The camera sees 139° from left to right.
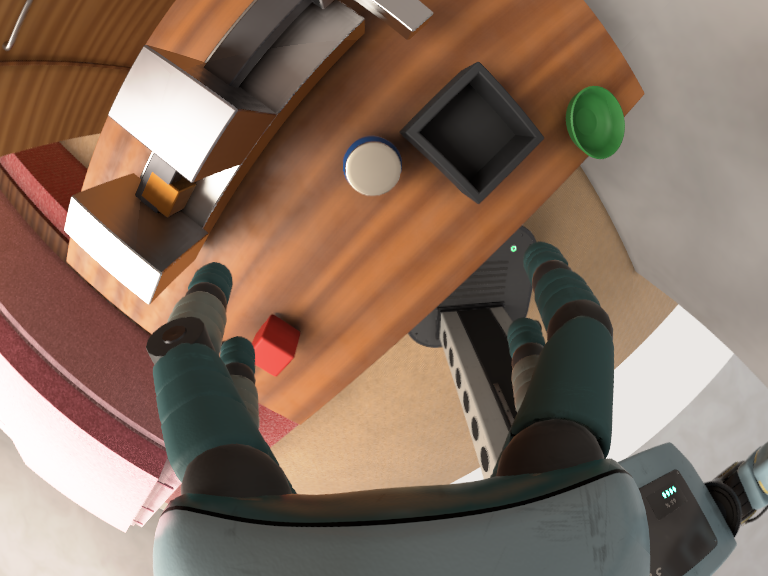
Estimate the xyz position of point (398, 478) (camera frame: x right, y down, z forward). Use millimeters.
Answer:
(102, 1340, 1953)

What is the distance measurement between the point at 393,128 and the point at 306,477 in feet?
7.401

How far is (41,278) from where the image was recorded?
0.630 meters

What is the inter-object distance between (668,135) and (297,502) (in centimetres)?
85.2

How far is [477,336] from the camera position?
2.805ft

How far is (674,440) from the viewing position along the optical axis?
6.721 feet

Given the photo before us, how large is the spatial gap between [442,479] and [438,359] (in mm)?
1247

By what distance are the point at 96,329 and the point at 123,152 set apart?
0.831 m

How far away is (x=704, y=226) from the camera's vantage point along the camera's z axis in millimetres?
521

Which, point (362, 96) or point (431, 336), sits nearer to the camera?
point (362, 96)

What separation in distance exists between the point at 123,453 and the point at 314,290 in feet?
2.732

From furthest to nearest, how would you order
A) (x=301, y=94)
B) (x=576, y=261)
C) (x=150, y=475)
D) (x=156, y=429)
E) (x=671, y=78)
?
(x=576, y=261) → (x=156, y=429) → (x=150, y=475) → (x=671, y=78) → (x=301, y=94)

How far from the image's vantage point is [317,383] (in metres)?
0.475

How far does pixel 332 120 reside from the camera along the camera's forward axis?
30.1 cm

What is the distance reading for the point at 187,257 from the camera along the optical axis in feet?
0.864

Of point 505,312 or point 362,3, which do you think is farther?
point 505,312

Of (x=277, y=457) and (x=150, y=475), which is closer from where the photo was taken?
(x=150, y=475)

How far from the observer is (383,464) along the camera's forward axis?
6.041 ft

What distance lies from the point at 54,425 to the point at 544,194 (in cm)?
139.1

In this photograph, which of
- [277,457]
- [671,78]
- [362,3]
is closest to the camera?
[362,3]

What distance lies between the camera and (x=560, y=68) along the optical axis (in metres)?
0.274

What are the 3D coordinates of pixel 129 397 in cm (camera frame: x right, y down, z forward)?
(-77.5, 33.4, 70.6)

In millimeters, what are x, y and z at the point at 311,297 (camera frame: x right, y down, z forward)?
(-94, 12, 402)
